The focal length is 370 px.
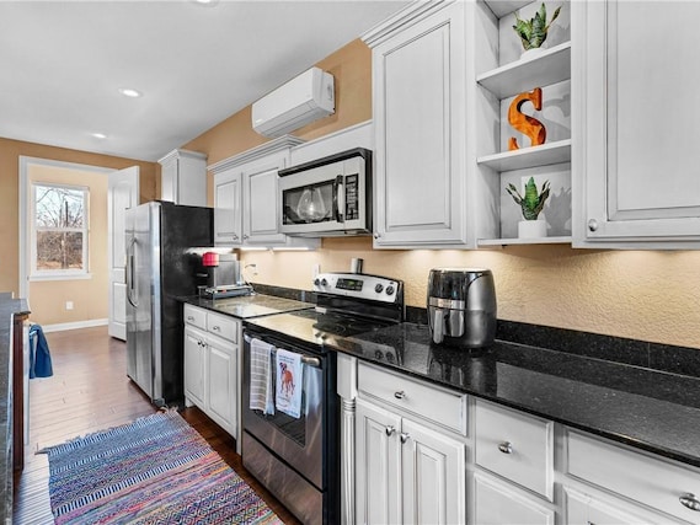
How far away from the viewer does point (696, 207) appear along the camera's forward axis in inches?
40.1

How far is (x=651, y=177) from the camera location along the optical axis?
1.09m

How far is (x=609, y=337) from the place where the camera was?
4.69 feet

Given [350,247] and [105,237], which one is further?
[105,237]

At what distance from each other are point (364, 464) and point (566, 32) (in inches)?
76.5

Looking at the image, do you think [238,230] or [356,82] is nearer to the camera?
[356,82]

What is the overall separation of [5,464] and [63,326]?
257 inches

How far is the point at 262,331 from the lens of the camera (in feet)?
6.80

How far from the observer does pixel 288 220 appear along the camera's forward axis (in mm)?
2476

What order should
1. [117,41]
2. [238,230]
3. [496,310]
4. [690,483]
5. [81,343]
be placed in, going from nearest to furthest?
[690,483] → [496,310] → [117,41] → [238,230] → [81,343]

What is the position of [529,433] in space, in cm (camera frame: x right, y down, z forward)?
(51, 48, 107)

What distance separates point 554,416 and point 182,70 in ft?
10.4

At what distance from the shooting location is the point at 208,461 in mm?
2355

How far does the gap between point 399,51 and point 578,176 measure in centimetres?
103

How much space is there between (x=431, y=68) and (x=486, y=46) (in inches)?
9.4

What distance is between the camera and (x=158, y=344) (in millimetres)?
3075

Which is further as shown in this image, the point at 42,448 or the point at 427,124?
the point at 42,448

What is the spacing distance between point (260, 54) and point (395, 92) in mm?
1342

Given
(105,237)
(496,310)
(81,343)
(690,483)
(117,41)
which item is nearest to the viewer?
(690,483)

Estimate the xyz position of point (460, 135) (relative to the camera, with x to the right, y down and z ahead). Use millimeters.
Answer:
(458, -525, 1556)

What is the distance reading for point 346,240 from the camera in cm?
254

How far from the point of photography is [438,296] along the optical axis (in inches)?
62.4

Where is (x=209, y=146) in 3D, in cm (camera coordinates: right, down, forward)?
(-157, -129, 416)
